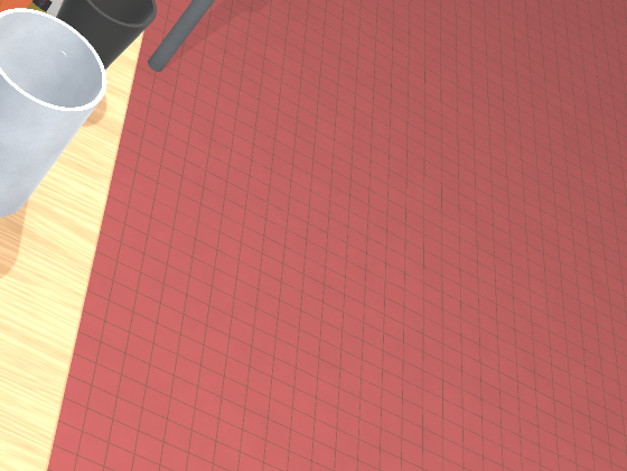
Q1. Checking: how far is the mug at column 2, row 123 from my camera right now (cm)? Reply in plain English.
A1. That's 96.2 cm.

Q2. Checking: how far is the cup at column 113, row 0 from my camera right now (cm)? Reply in plain English.
A2. That's 115.3 cm.

Q3. Checking: how far is the surface at column 443, row 370 from my camera right now (cm)? Reply in plain English.
A3. That's 246.6 cm.

Q4. Checking: how far is the surface at column 158, row 434 from my camera right now (cm)? Reply in plain English.
A4. That's 204.1 cm.

Q5. Checking: how far is the surface at column 12, row 63 from my camera right now (cm)? Reply in plain English.
A5. That's 103.0 cm.

Q6. Checking: how far is the surface at column 10, row 376 from my camera right now (cm)? Reply in plain English.
A6. That's 95.7 cm.

Q7. depth of the surface at column 12, row 30
Use cm. Reply in plain English.
A7. 100.4 cm, roughly.

